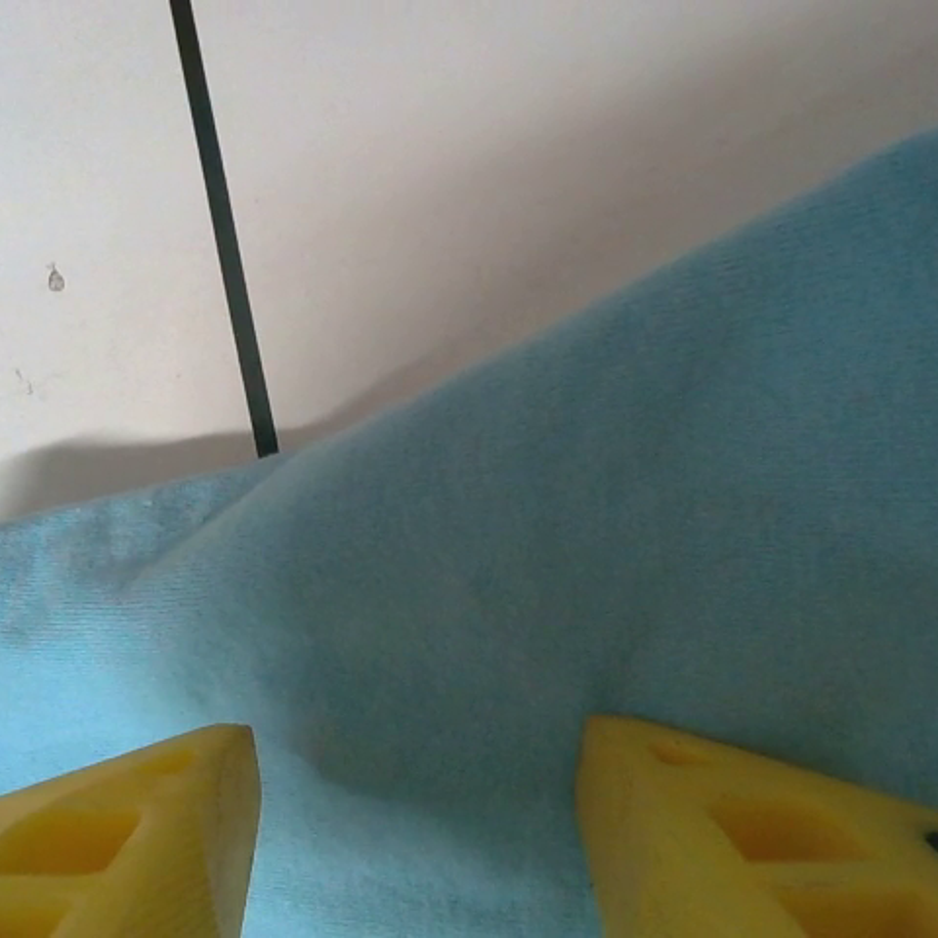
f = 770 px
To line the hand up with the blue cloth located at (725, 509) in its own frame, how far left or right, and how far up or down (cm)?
Right: 3.5 centimeters, then up: 3.0 centimeters.
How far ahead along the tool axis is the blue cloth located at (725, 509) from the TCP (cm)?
0.9 centimeters.
